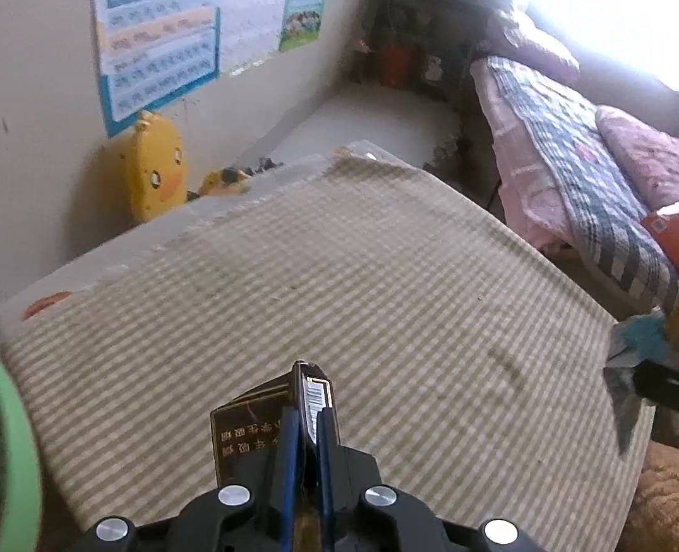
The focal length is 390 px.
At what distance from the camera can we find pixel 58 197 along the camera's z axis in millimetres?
503

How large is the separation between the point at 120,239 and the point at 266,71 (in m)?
0.980

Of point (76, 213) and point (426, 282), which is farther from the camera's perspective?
point (76, 213)

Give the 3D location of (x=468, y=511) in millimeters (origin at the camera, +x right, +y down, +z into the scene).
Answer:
(94, 159, 222)

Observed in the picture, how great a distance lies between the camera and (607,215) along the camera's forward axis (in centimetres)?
48.9

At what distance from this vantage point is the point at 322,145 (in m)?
1.479

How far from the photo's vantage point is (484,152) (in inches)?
54.48

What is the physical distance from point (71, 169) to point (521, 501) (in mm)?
731

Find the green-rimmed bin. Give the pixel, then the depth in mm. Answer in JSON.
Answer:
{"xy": [18, 463], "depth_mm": 155}

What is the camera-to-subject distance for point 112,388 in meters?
0.234

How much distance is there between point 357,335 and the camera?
0.311 m

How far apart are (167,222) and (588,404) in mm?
457

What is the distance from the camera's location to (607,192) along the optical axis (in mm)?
602

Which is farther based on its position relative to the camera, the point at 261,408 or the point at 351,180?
the point at 351,180

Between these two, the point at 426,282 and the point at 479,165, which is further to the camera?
the point at 479,165

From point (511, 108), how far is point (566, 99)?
1.905 ft

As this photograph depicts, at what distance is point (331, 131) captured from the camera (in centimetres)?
158.7

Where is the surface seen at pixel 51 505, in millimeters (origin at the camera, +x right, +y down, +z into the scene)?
(-188, 145, 168)
